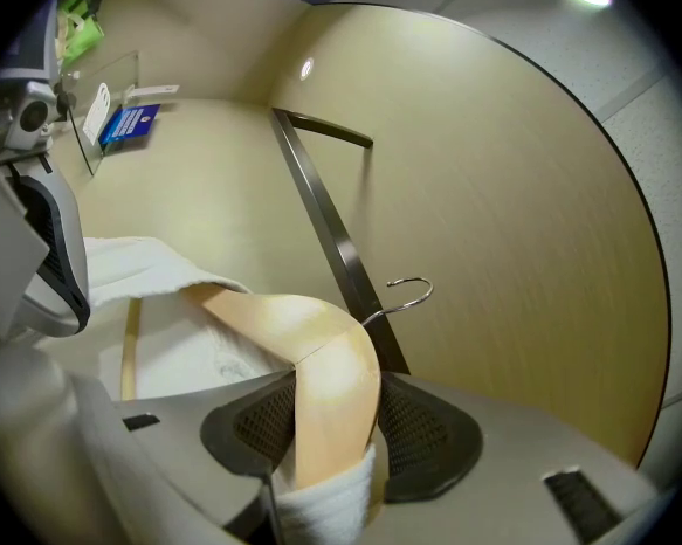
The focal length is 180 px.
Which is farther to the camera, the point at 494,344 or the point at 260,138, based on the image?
the point at 260,138

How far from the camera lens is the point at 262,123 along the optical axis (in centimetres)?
61.0

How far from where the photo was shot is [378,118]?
10.99 inches

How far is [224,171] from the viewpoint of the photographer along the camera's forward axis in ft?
1.403

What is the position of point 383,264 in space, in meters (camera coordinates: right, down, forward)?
(0.084, -0.015, 0.348)

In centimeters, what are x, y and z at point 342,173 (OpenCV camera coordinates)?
(0.3, -23.3, 38.8)

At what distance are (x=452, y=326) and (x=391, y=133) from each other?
1.153 feet

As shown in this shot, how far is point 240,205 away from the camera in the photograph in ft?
1.365

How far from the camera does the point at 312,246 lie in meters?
0.482

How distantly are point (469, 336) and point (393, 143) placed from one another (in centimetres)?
34.9

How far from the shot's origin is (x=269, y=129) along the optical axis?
0.611 m

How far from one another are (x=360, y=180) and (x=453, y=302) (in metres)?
0.292

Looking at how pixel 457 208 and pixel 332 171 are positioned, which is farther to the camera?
pixel 332 171

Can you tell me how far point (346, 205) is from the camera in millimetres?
398

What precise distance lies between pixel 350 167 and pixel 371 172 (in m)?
0.067

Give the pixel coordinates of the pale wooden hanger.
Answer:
[304,338]

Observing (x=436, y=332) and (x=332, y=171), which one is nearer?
(x=436, y=332)

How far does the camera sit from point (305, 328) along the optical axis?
99 mm
